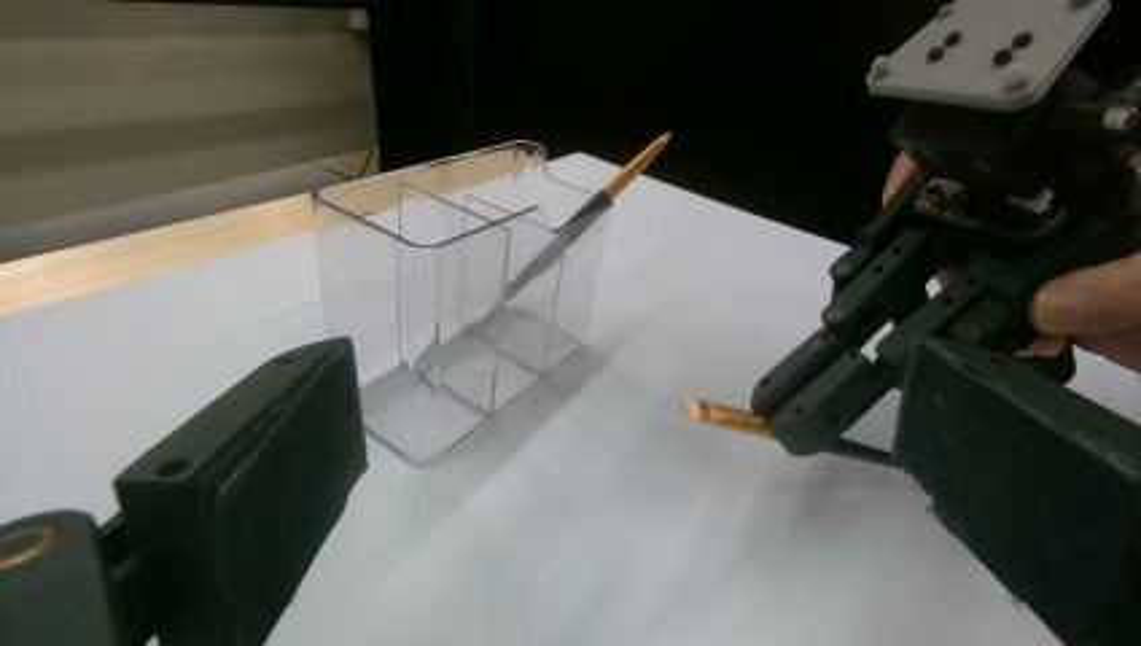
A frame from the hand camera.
Q: I'm wondering whether the organizer is less wide than 0.056 m. Answer in JSON.
A: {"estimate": false}
Q: Estimate the distance from the camera to the organizer. Give it in metres. Answer in JSON.
A: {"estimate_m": 0.200}
